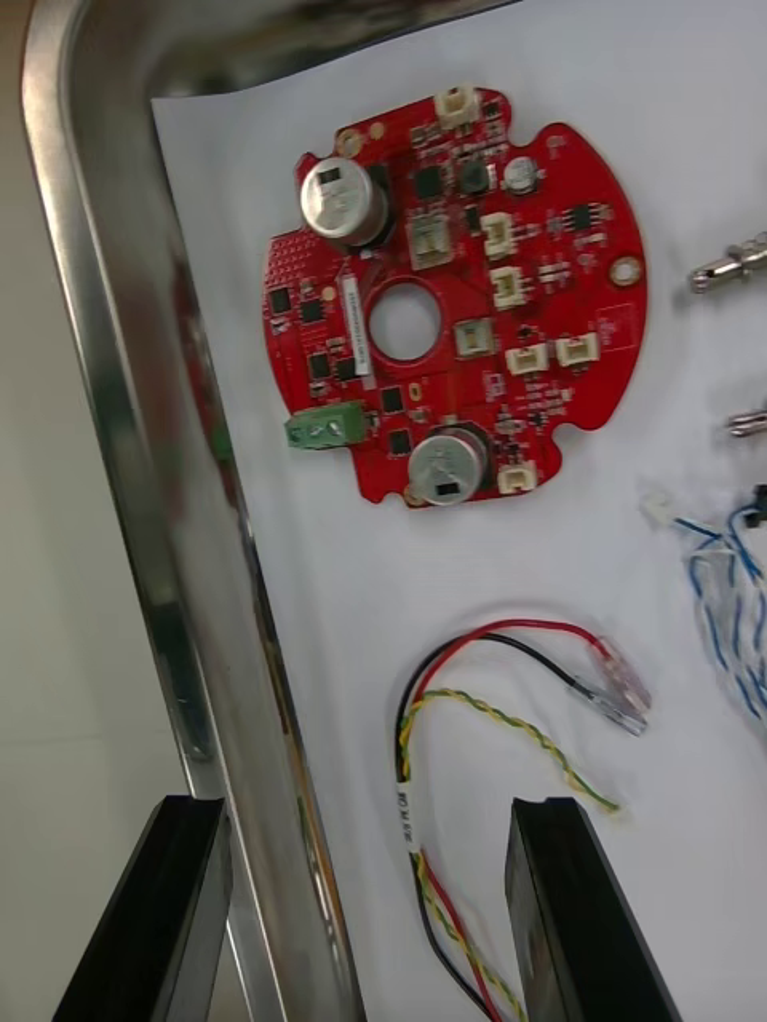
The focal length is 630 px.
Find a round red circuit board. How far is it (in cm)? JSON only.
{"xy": [449, 296], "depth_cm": 14.5}
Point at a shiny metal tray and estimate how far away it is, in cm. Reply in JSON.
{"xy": [112, 401], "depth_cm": 14.0}
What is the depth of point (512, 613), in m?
0.168
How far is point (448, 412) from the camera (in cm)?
15.2
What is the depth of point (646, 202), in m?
0.143
